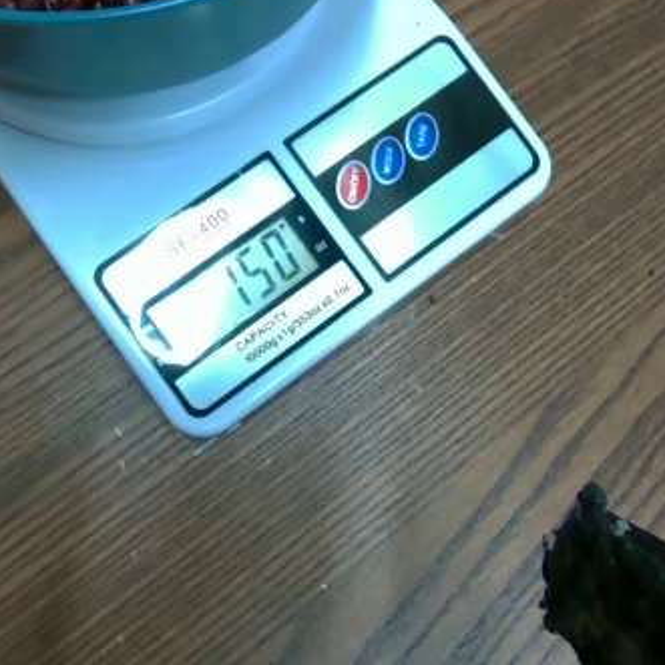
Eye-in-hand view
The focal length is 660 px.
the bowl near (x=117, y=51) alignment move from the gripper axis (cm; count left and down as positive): (+3.0, -5.9)
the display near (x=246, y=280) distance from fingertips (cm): 11.5
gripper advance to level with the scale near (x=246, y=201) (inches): 5.0
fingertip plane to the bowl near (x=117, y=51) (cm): 8.2
